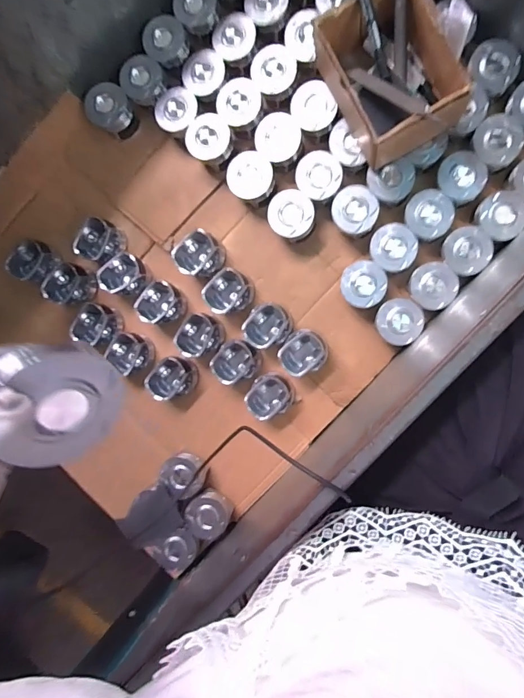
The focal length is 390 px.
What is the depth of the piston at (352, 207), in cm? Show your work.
Edge pixels: (355, 184), (355, 237)
Physical size ≈ 9.0 cm
Size in the image = 237 − 184 = 53 px
Distance = focal length × physical size ÷ size in the image = 390 × 9.0 ÷ 53 = 66.2 cm
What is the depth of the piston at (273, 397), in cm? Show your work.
Edge pixels: (251, 414), (286, 379)
Physical size ≈ 8.7 cm
Size in the image = √((286 − 251)² + (414 − 379)²) = 49 px
Distance = focal length × physical size ÷ size in the image = 390 × 8.7 ÷ 49 = 69.2 cm
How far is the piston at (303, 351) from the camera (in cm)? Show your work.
Edge pixels: (320, 337), (285, 372)
Physical size ≈ 8.6 cm
Size in the image = √((320 − 285)² + (372 − 337)²) = 49 px
Distance = focal length × physical size ÷ size in the image = 390 × 8.6 ÷ 49 = 68.4 cm
